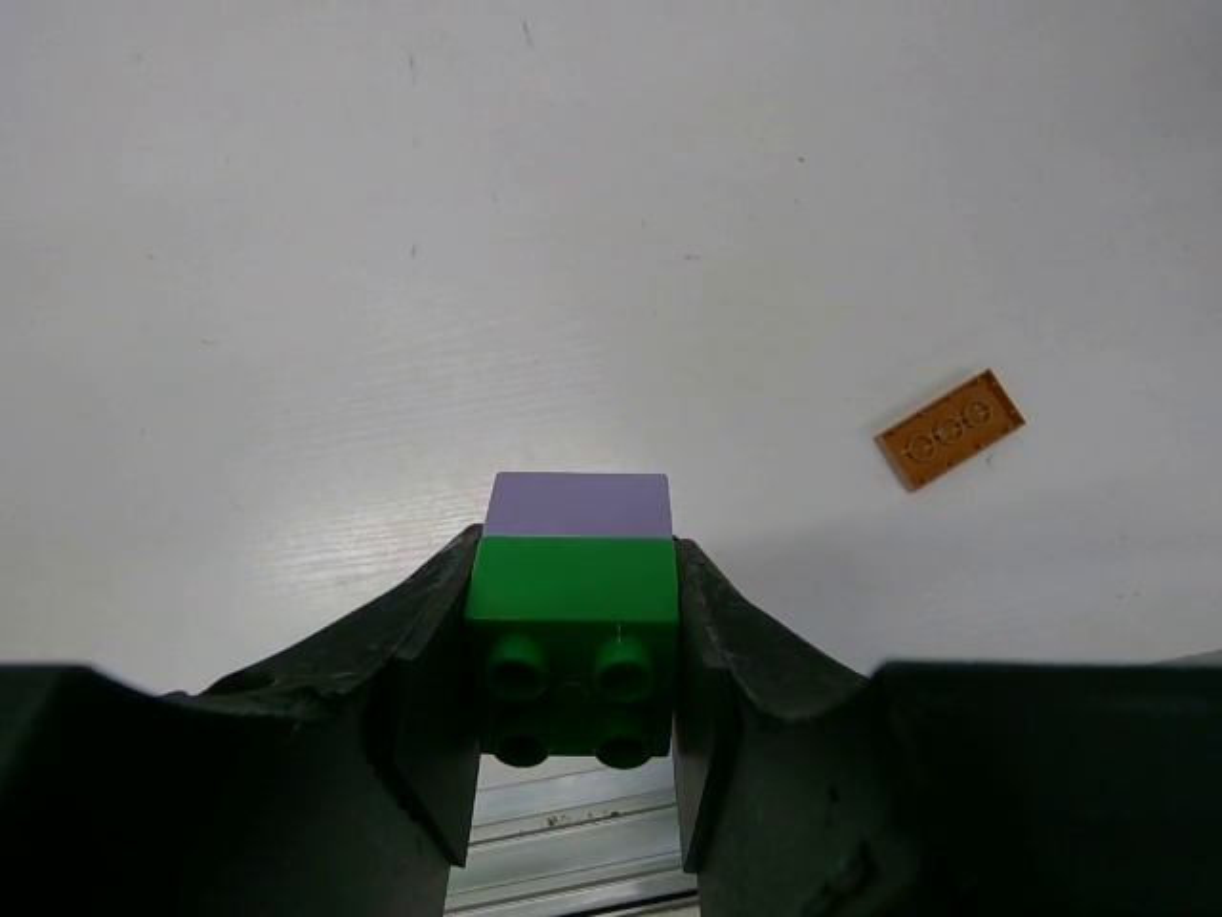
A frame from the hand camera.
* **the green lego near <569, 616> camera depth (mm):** 108
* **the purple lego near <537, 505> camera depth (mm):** 132
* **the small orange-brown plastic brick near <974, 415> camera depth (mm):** 362
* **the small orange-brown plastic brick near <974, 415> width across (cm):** 3
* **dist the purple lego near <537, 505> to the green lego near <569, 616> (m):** 0.03
